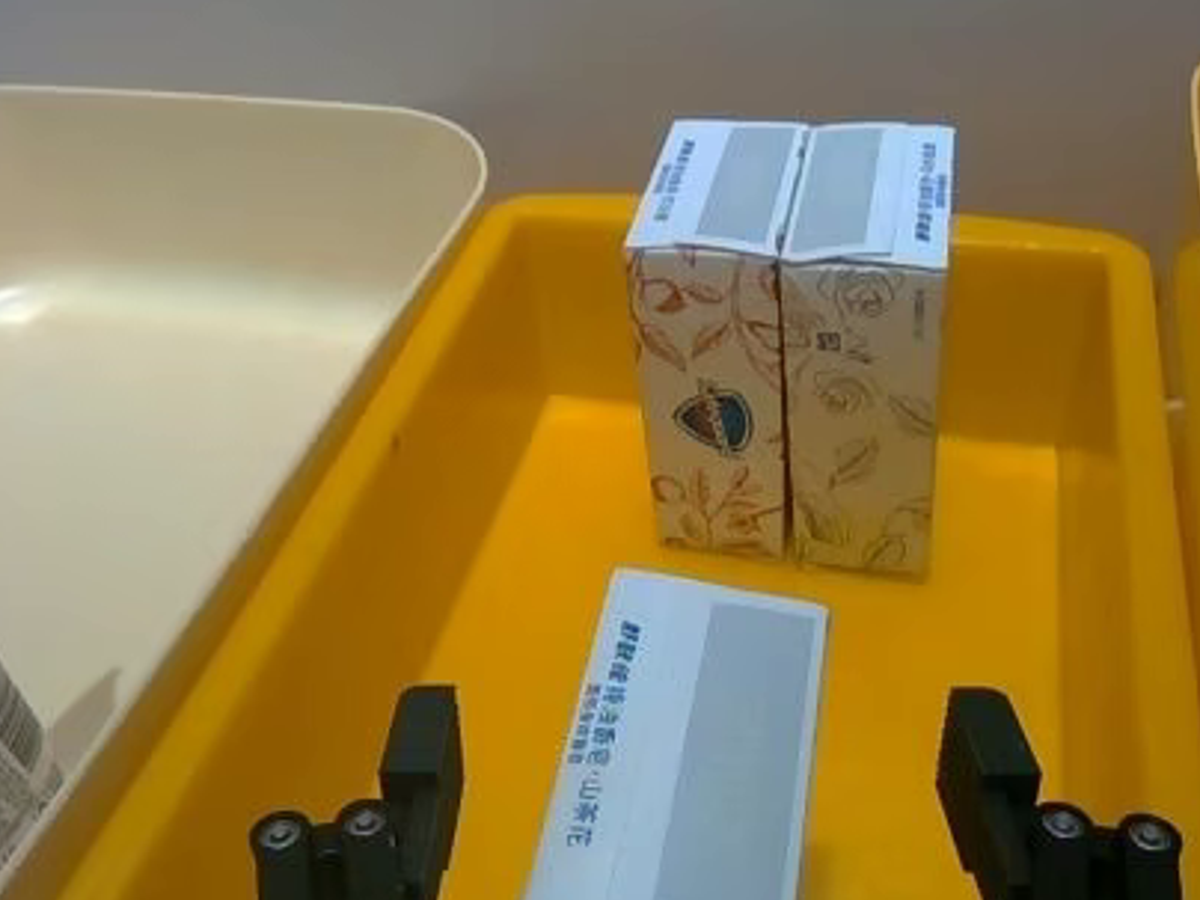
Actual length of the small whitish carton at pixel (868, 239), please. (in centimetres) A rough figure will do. about 11 centimetres
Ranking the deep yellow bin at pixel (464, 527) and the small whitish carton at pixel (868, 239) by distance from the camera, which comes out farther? the deep yellow bin
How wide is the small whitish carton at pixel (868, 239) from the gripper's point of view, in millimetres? about 34 millimetres
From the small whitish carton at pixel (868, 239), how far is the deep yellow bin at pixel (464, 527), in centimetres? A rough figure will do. about 14 centimetres
